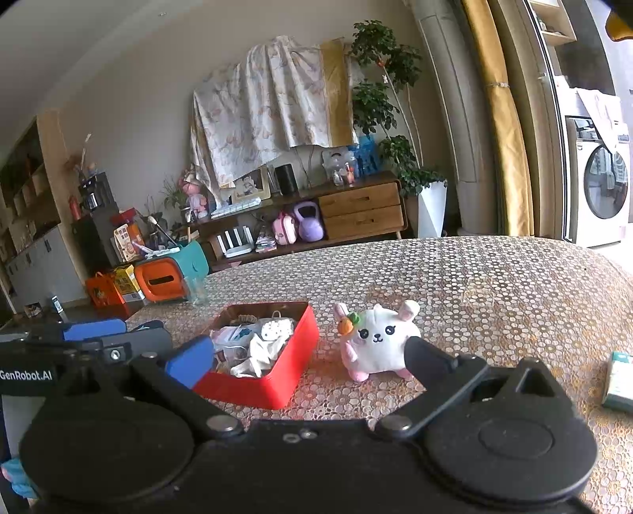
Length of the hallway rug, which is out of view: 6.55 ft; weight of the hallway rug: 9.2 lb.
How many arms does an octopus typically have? An octopus typically has eight arms.
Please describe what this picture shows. A black robotic gripper is positioned before a table with a patterned cover, on which a white and pink plush toy sits beside an open box of pale fabric items, with a wooden cabinet, a potted plant and a washing machine in the background.
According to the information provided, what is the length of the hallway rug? The length of the hallway rug is 6.55 ft.
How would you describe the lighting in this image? Bright, with soft indoor light
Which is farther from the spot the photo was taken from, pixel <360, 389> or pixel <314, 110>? pixel <314, 110>
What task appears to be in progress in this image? Possibly handling items on a table
